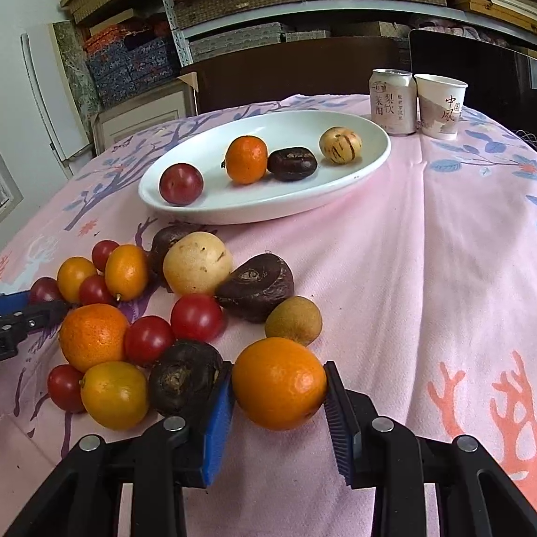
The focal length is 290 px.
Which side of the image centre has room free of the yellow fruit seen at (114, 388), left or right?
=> Right
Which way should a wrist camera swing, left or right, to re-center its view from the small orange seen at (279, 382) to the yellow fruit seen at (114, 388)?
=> Left
